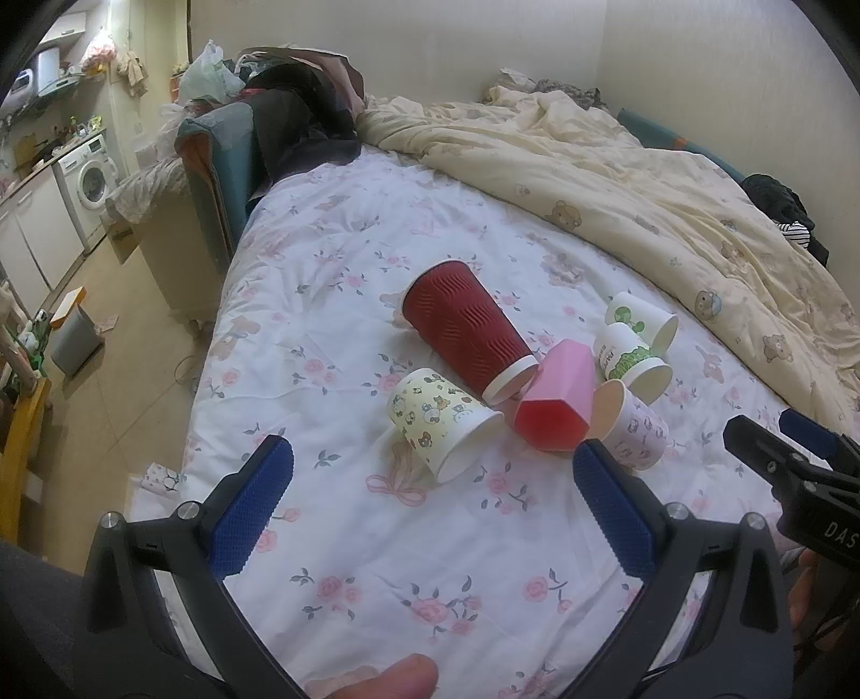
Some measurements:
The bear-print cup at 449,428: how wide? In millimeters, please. 56 millimeters
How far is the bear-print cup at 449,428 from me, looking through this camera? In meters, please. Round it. 0.22 meters
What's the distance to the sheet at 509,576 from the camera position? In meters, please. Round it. 0.20 meters
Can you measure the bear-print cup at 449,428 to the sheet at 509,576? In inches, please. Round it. 5 inches
